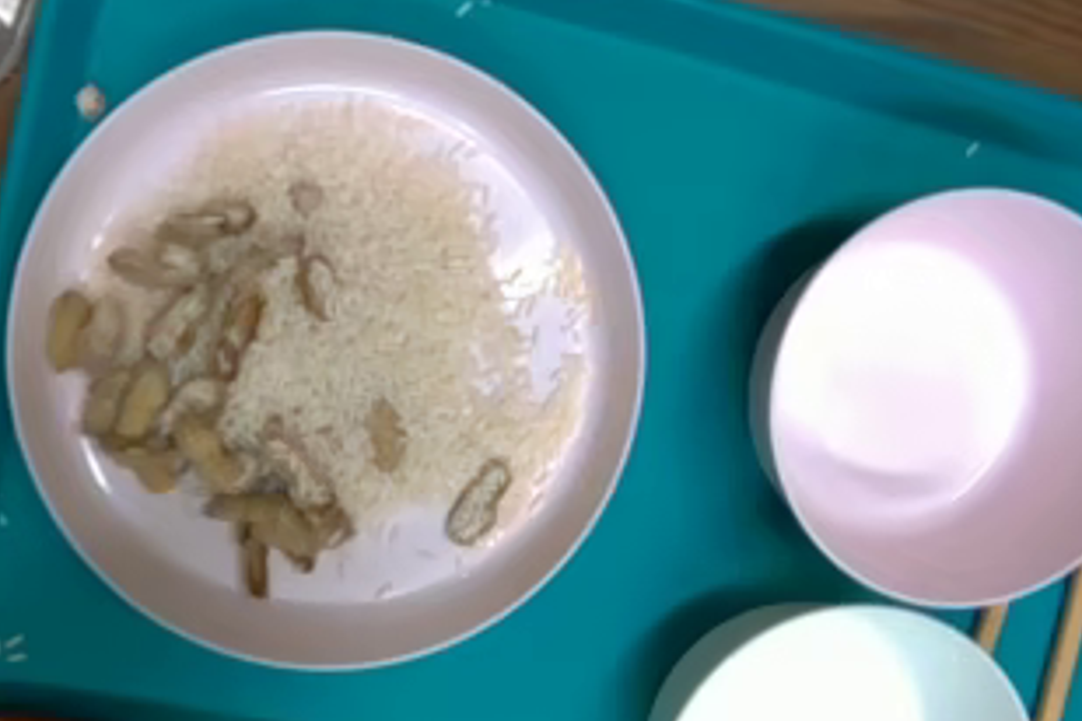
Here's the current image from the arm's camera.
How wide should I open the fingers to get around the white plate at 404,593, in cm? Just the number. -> 18.7
